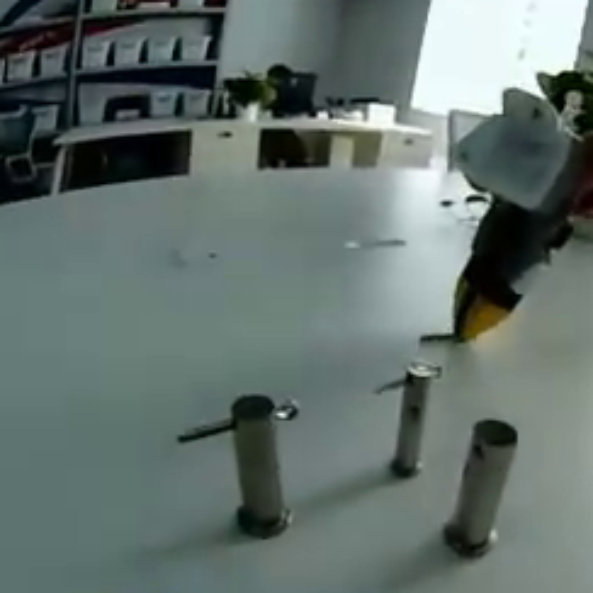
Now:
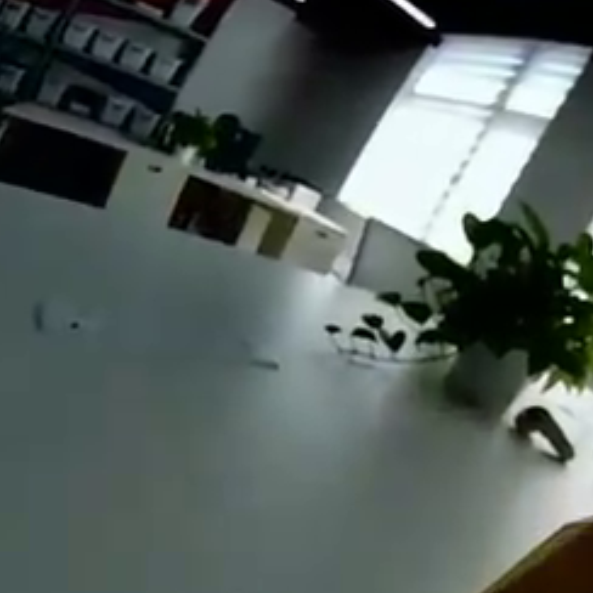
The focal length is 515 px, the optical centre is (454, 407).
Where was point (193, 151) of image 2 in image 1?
[255, 108]
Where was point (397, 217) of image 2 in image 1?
[476, 103]
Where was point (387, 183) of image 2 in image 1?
[455, 76]
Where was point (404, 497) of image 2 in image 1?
[546, 314]
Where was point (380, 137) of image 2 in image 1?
[432, 37]
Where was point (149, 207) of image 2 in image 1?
[233, 164]
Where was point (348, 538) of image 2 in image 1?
[502, 348]
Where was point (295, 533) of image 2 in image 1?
[454, 351]
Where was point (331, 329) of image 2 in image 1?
[446, 203]
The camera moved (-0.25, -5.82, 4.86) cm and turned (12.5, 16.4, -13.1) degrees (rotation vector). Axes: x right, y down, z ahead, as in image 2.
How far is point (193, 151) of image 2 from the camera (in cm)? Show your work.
Match in image 1: (255, 108)
Lens distortion: too large to triangulate
Estimated depth ≈ 262.5 cm
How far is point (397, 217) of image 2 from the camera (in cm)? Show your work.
Match in image 1: (476, 103)
Lens distortion: too large to triangulate
Estimated depth ≈ 366.4 cm
